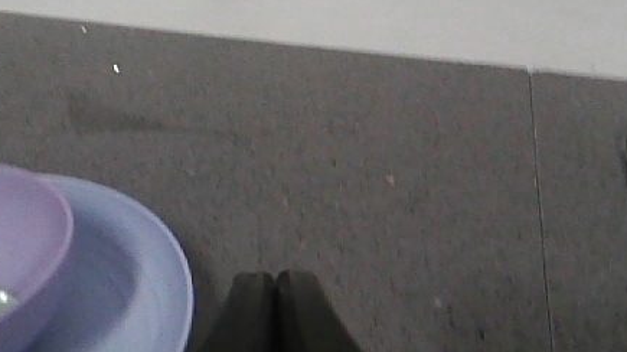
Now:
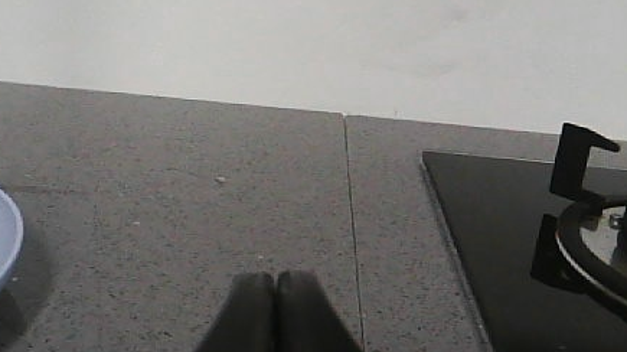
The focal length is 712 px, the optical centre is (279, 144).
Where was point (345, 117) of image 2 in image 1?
[530, 75]
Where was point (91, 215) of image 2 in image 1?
[257, 233]
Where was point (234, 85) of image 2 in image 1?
[401, 37]
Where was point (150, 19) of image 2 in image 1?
out of view
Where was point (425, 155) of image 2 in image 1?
out of view
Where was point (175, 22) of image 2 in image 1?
out of view
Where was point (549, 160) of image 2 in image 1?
out of view
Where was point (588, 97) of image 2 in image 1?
out of view
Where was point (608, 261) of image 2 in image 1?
out of view
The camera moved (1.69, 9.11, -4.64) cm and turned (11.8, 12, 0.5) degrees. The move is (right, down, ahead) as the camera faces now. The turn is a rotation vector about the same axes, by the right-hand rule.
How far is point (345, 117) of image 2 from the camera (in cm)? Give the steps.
Match in image 1: (530, 75)
Lens distortion: small
With the camera's turn undone = (530, 75) rotated by (-11.8, -12, -0.5) degrees = (371, 221)
Disparity in y = 221 - 117 = 104 px
Pixels from centre = 221 - 144 = 77 px
Depth = (focal length * move down - pixels from centre * move ahead) / disparity = (712 * 9.11 - 77 * (-4.64)) / 104 = (6486.32 - (-357.28)) / 104 = 6843.6 / 104 = 65.8 cm
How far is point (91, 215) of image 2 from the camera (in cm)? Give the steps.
Match in image 1: (257, 233)
Lens distortion: small
With the camera's turn undone = (257, 233) rotated by (-11.8, -12, -0.5) degrees = (101, 395)
Disparity in y = 395 - 215 = 180 px
Pixels from centre = 395 - 144 = 251 px
Depth = (focal length * move down - pixels from centre * move ahead) / disparity = (712 * 9.11 - 251 * (-4.64)) / 180 = (6486.32 - (-1164.64)) / 180 = 7650.96 / 180 = 42.5 cm
